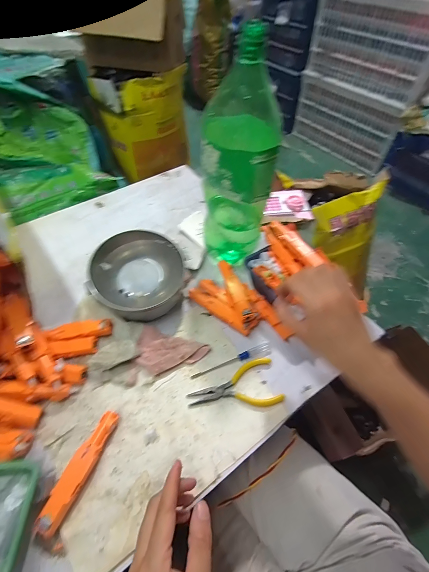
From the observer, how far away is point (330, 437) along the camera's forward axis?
0.750 m

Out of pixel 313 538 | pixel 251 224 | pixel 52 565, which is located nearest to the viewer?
pixel 52 565

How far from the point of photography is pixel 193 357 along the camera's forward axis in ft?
1.294

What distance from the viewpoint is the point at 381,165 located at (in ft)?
5.366

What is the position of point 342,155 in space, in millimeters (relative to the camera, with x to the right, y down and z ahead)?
(859, -880, 1814)

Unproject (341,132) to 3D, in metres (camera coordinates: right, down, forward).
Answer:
(0.817, -0.993, 1.740)

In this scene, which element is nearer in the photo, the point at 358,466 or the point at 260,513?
the point at 260,513

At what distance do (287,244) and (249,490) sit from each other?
37.5 centimetres

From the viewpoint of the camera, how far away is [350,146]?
1.740 metres

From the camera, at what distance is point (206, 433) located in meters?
0.341

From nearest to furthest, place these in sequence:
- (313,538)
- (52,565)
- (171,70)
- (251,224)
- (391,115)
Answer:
(52,565) → (313,538) → (251,224) → (171,70) → (391,115)

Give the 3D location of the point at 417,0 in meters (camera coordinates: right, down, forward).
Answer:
(0.854, -1.203, 1.133)

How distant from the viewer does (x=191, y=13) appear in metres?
1.632

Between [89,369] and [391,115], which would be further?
[391,115]

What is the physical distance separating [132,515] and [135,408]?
4.29 inches

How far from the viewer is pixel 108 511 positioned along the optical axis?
29.1 cm

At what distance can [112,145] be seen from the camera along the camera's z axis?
107.5 cm

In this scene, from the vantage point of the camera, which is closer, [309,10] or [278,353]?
[278,353]

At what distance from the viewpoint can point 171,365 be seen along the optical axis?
383 millimetres

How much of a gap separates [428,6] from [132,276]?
1662mm

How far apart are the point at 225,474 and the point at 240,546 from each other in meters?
0.168

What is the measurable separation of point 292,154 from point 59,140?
1564 millimetres

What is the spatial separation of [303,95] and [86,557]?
2278 millimetres
